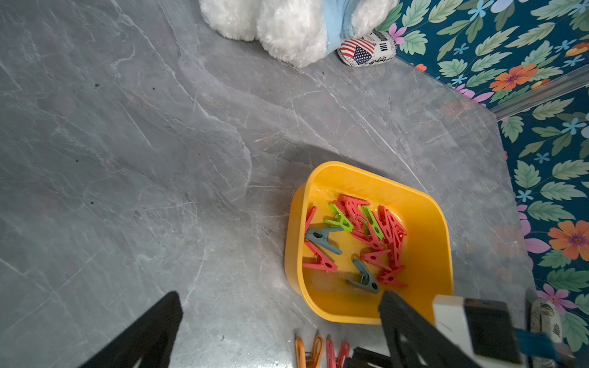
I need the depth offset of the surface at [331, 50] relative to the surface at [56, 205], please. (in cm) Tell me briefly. Something like 12.3 centimeters.
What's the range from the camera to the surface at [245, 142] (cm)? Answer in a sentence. The camera is 28.4 centimeters from the surface at [245, 142].
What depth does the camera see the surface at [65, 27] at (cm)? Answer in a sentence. It's 23.1 centimeters away.
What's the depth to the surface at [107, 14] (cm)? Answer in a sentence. I'd say 25.2 centimeters.
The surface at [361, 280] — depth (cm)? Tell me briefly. Estimated at 29.5 centimeters.
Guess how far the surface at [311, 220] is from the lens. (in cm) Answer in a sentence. It's roughly 28.3 centimeters from the lens.
